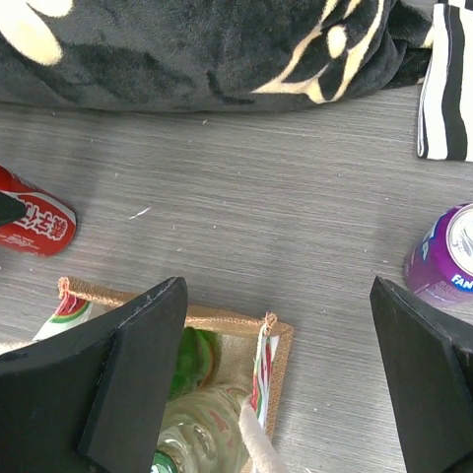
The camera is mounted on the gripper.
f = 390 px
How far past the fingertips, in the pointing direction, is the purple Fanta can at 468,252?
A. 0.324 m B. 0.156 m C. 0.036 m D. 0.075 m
D.
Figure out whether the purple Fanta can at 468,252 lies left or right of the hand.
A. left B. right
B.
